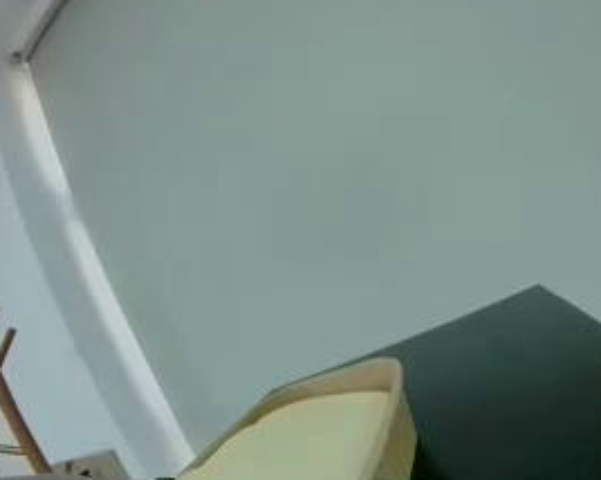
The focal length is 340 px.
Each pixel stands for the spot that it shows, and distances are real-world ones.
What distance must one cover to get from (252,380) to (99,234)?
27.92 inches

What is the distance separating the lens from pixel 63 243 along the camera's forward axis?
0.97 m

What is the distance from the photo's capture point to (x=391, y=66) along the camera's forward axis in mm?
715

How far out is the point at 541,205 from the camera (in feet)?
2.06

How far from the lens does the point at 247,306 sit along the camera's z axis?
86.2 centimetres

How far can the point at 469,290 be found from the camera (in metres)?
0.69

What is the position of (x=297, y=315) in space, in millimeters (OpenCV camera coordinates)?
(-7, 181, 813)

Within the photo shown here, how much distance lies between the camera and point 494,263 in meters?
0.67

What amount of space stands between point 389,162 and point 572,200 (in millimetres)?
384

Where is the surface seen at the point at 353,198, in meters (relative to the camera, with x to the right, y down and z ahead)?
(0.115, -0.092, 0.758)

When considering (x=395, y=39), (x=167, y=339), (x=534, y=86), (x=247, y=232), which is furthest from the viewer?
(x=167, y=339)

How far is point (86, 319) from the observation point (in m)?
0.90

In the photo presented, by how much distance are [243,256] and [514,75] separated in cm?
72.9

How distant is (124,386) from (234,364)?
0.36 metres

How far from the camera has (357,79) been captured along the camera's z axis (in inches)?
29.16

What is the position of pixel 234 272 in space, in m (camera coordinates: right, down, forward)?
(-0.171, 0.081, 0.870)

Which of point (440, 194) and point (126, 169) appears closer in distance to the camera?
point (440, 194)

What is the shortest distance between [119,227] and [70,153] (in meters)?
0.38

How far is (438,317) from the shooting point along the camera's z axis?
2.336ft

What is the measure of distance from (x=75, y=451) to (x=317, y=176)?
4.064ft

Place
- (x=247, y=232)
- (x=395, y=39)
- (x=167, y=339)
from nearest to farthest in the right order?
(x=395, y=39) < (x=247, y=232) < (x=167, y=339)

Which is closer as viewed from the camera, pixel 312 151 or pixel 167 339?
pixel 312 151

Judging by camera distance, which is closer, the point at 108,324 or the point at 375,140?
the point at 375,140
